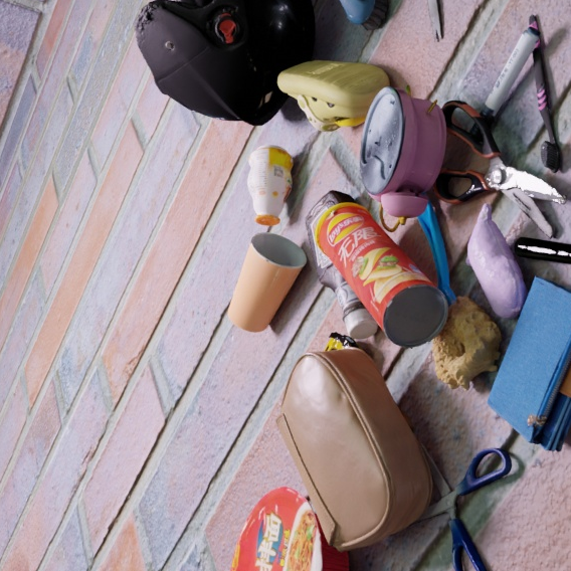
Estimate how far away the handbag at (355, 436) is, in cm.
96.7
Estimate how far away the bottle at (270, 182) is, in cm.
129.1
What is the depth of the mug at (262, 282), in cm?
124.2
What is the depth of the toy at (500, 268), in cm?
89.5
